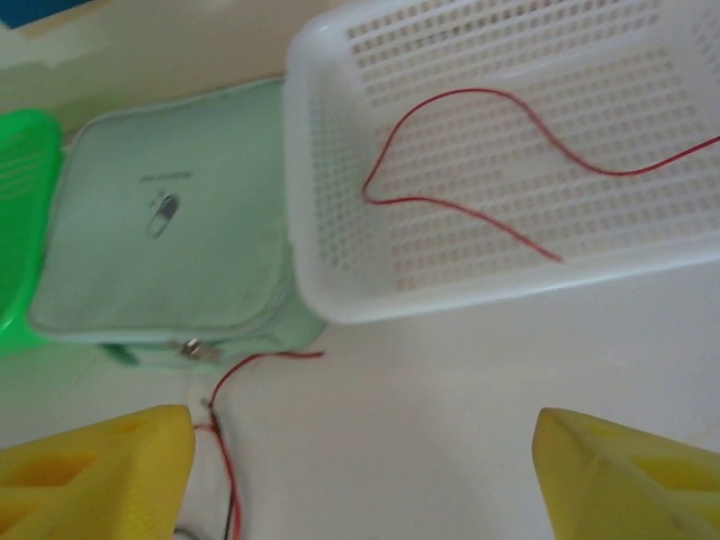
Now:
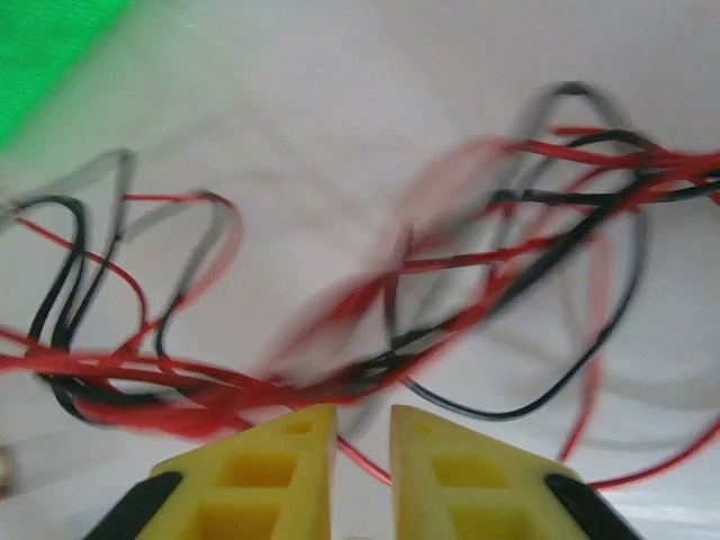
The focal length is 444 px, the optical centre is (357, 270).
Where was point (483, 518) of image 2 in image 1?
on the gripper
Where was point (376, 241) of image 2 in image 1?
out of view
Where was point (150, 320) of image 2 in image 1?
out of view
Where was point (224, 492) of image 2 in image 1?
on the gripper
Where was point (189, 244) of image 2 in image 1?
out of view
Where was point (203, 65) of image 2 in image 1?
[109, 413]
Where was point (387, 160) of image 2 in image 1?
out of view
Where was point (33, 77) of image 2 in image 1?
out of view
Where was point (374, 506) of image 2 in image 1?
out of view
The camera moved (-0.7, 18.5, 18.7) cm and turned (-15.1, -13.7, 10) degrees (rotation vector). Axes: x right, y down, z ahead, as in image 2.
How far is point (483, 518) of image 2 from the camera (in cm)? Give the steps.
In image 1: it moves with the camera, so can't triangulate
Estimated depth: about 5.9 cm
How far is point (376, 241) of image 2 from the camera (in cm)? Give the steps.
In image 1: out of view, so can't triangulate
Estimated depth: about 21.8 cm
